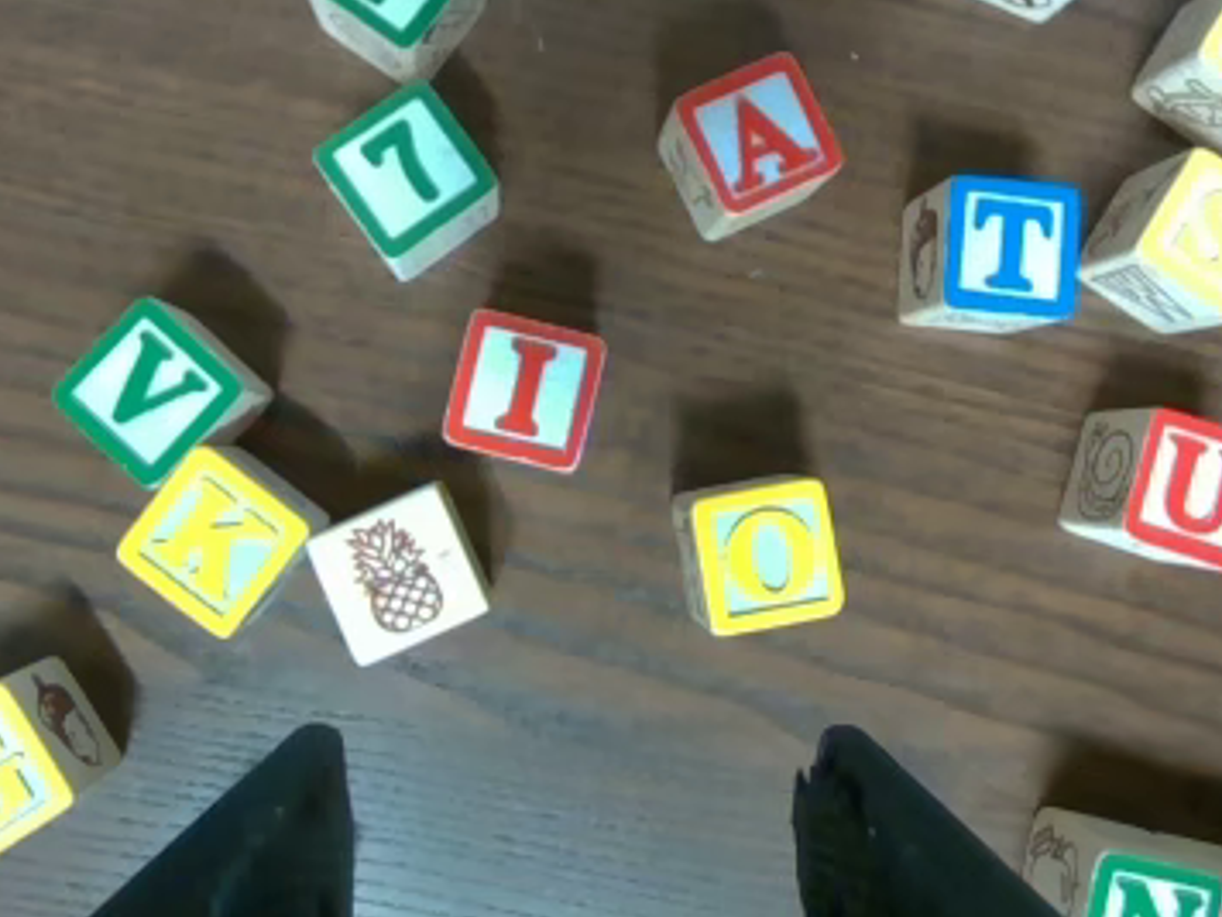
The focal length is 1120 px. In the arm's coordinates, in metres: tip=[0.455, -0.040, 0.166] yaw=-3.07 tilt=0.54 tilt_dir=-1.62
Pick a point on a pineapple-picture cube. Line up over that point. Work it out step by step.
Pineapple-picture cube: at (396, 561)
Where the gripper would land: (507, 597)
Error right in the picture: about -0.024 m
Error up in the picture: about 0.011 m
Picture right, in the arm's axes = (cos(yaw), sin(yaw)) = (cos(-3.07), sin(-3.07)) = (-0.997, -0.072)
Picture up, in the arm's axes = (-sin(yaw), cos(yaw)) = (0.072, -0.997)
Move = error right * picture right + error up * picture up = -0.024 * (-0.997, -0.072) + 0.011 * (0.072, -0.997) = (0.025, -0.009) m
Goal = tip + move = (0.455, -0.040) + (0.025, -0.009) = (0.480, -0.049) m
Length of the move = sqrt(0.025^2 + (-0.009)^2) = 0.027 m
Lined up to begin with (within 0.02 m)? 0.027 >= 0.02, so no
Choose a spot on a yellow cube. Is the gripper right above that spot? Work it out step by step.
Yellow cube: at (221, 534)
Where the gripper would land: (507, 597)
Error right in the picture: about -0.061 m
Error up in the picture: about 0.015 m
Picture right, in the arm's axes = (cos(yaw), sin(yaw)) = (cos(-3.07), sin(-3.07)) = (-0.997, -0.072)
Picture up, in the arm's axes = (-sin(yaw), cos(yaw)) = (0.072, -0.997)
Move = error right * picture right + error up * picture up = -0.061 * (-0.997, -0.072) + 0.015 * (0.072, -0.997) = (0.062, -0.011) m
Goal = tip + move = (0.455, -0.040) + (0.062, -0.011) = (0.517, -0.051) m
Length of the move = sqrt(0.062^2 + (-0.011)^2) = 0.063 m
Lined up (within 0.02 m)? 0.063 >= 0.02, so no
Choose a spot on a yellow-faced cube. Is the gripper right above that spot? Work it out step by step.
Yellow-faced cube: at (760, 561)
Where the gripper would land: (507, 597)
Error right in the picture: about 0.053 m
Error up in the picture: about 0.011 m
Picture right, in the arm's axes = (cos(yaw), sin(yaw)) = (cos(-3.07), sin(-3.07)) = (-0.997, -0.072)
Picture up, in the arm's axes = (-sin(yaw), cos(yaw)) = (0.072, -0.997)
Move = error right * picture right + error up * picture up = 0.053 * (-0.997, -0.072) + 0.011 * (0.072, -0.997) = (-0.052, -0.015) m
Goal = tip + move = (0.455, -0.040) + (-0.052, -0.015) = (0.403, -0.055) m
Length of the move = sqrt((-0.052)^2 + (-0.015)^2) = 0.054 m
Lined up (within 0.02 m)? 0.054 >= 0.02, so no
